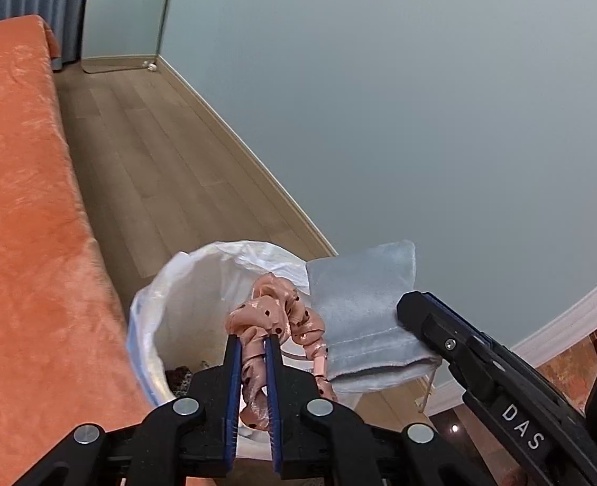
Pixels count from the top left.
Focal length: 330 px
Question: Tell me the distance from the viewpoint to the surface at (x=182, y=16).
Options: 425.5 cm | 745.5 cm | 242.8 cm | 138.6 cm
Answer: 138.6 cm

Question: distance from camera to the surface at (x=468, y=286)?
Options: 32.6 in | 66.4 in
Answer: 32.6 in

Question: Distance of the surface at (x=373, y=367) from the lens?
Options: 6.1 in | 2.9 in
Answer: 6.1 in

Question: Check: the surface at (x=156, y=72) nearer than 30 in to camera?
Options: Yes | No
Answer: No

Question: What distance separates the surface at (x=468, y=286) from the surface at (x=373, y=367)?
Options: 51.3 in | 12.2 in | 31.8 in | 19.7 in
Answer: 31.8 in

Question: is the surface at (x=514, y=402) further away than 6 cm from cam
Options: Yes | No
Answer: Yes

